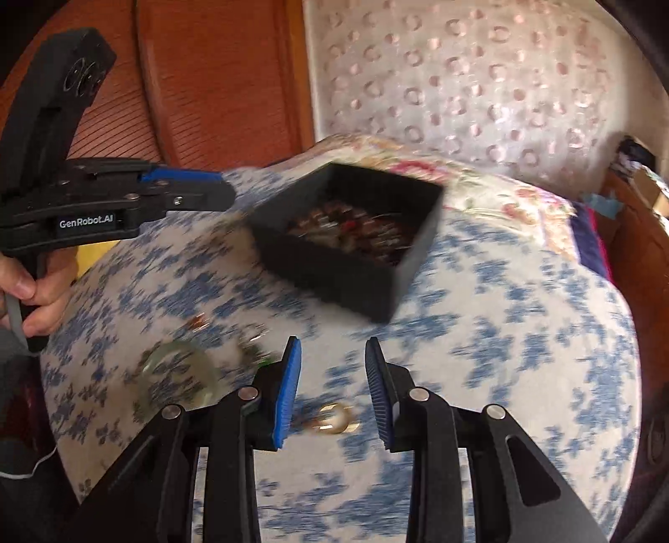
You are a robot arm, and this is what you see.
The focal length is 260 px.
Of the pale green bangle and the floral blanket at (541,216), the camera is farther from the floral blanket.
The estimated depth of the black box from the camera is 0.158 metres.
